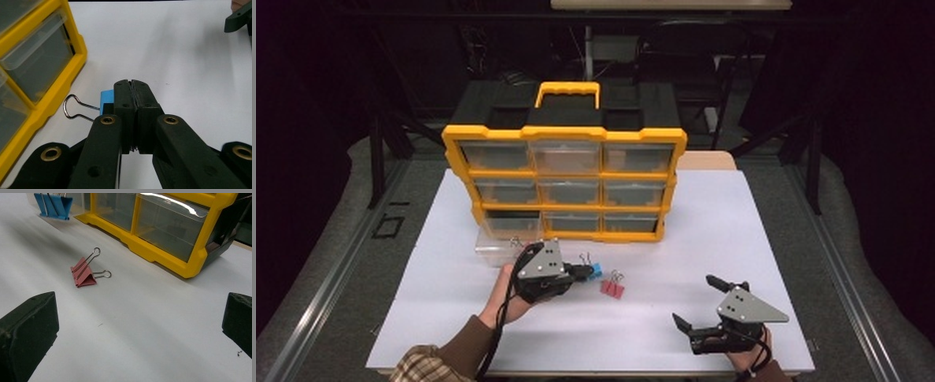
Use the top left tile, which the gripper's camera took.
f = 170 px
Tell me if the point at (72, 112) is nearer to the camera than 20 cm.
No
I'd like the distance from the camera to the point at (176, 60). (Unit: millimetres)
Estimated at 293 mm.
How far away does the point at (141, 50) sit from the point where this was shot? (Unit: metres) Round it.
The point at (141, 50) sits about 0.32 m away.
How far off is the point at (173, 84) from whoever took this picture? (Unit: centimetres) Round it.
Approximately 26 cm.
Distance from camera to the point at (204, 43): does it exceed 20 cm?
Yes
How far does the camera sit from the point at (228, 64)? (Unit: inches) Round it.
11 in from the camera.
